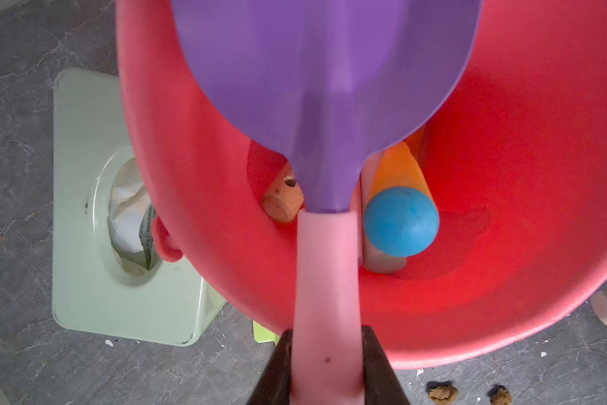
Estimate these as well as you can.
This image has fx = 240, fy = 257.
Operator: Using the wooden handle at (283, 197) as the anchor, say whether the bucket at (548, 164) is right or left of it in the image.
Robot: right
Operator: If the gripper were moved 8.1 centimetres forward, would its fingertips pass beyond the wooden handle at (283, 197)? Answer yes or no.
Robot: yes
